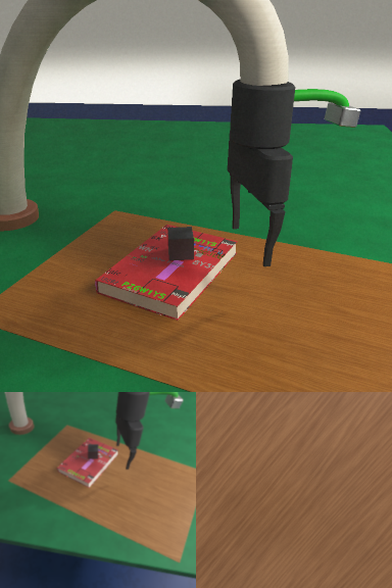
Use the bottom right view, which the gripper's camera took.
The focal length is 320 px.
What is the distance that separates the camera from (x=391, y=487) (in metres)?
0.217

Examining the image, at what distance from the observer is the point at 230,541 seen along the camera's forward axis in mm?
213

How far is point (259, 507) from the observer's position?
0.688 feet

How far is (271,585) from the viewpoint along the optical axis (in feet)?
0.732

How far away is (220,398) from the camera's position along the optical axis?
19.1 cm

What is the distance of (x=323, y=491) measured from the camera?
0.696ft

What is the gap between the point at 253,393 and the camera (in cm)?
19.3
